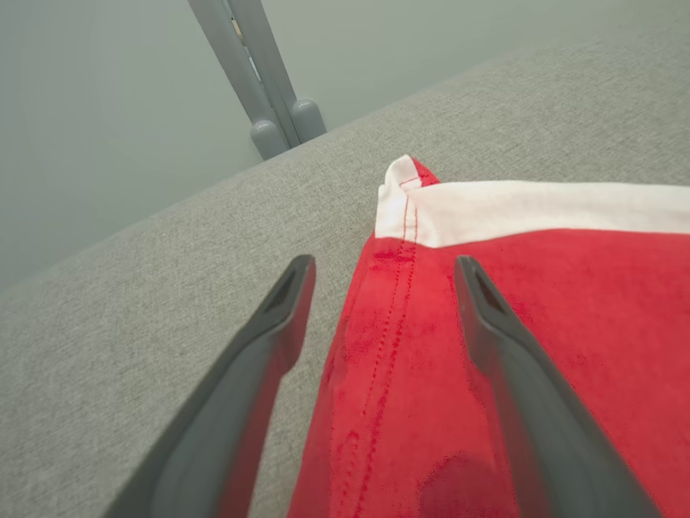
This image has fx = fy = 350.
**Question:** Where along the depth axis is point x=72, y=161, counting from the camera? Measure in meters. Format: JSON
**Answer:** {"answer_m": 0.42}

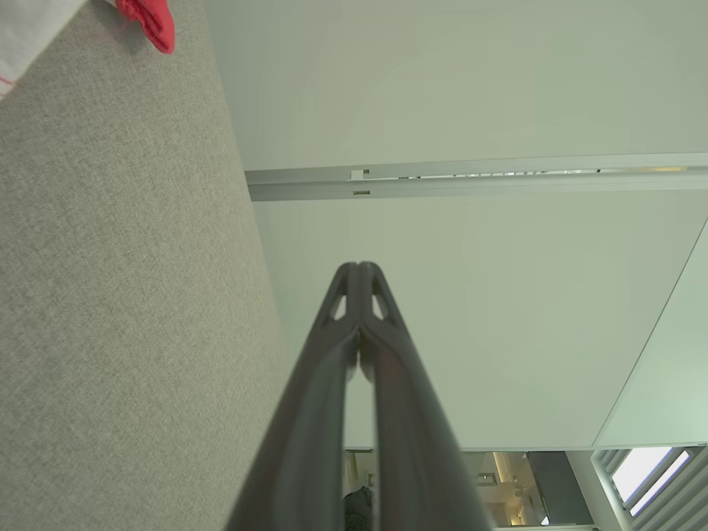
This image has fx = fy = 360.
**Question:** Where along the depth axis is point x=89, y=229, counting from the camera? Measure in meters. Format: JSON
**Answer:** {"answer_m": 0.18}

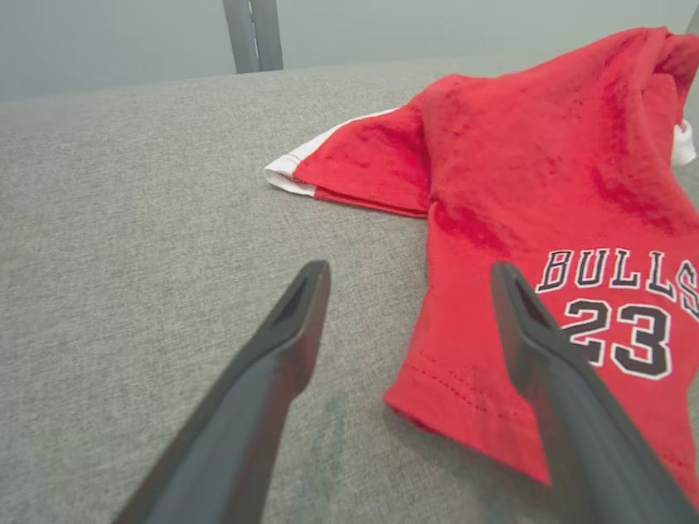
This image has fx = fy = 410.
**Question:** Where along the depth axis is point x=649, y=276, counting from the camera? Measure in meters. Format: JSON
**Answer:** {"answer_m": 0.14}

